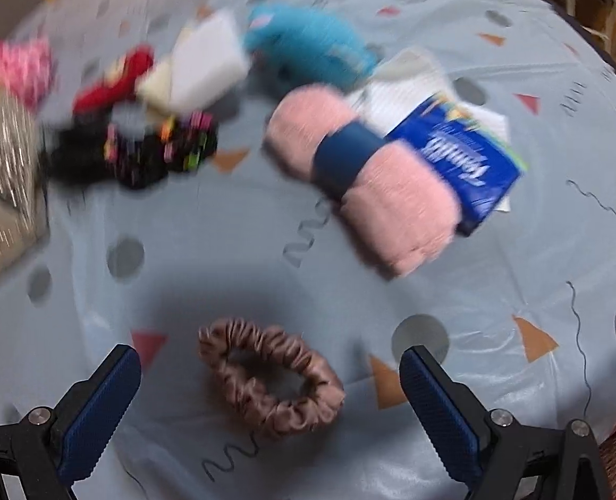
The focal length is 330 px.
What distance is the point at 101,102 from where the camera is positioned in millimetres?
228

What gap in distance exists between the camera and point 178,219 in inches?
7.97

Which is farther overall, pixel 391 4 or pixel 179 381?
pixel 391 4

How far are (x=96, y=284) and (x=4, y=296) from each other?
127mm

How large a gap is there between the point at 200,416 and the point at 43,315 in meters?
0.152

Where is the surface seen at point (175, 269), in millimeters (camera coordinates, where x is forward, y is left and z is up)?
(189, 81, -12)

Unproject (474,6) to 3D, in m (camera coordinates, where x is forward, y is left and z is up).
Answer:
(0.263, -0.204, 0.278)

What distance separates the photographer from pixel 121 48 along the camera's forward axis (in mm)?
297

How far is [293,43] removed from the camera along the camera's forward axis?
0.171 meters

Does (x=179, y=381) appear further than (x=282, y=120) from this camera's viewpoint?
No

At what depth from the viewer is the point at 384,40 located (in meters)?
0.248

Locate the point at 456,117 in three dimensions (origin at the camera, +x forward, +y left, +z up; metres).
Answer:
(0.169, -0.091, 0.078)

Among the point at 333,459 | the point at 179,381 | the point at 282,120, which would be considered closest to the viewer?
the point at 333,459

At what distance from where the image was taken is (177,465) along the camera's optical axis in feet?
0.466

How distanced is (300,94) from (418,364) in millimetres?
161

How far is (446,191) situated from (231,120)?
0.541ft

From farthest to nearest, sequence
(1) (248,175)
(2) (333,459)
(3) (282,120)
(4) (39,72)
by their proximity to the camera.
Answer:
1. (4) (39,72)
2. (1) (248,175)
3. (3) (282,120)
4. (2) (333,459)

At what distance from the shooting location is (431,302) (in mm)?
165

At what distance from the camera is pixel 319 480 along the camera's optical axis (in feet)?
0.448

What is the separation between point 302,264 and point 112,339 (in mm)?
127

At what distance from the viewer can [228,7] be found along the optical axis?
0.944 ft

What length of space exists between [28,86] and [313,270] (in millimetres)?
391

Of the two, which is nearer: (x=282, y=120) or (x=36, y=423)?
(x=36, y=423)
